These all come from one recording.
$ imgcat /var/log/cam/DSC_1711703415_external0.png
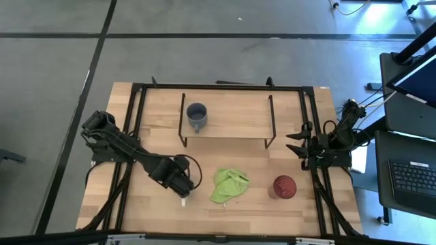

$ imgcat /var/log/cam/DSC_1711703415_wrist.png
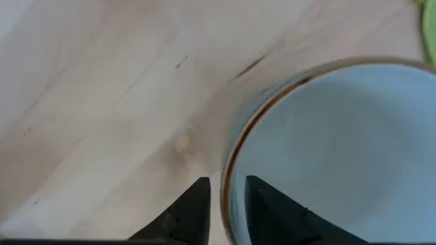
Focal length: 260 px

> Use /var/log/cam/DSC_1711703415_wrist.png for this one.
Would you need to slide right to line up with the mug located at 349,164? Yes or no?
Yes.
